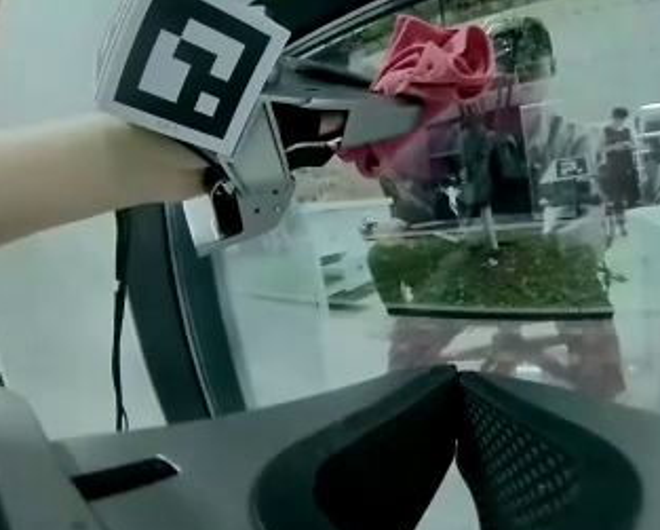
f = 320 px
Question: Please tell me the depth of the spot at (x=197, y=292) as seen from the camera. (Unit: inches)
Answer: 28

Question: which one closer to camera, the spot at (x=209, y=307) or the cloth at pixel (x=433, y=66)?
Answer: cloth at pixel (x=433, y=66)

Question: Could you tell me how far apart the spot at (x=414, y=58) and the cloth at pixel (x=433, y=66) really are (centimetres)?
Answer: 2

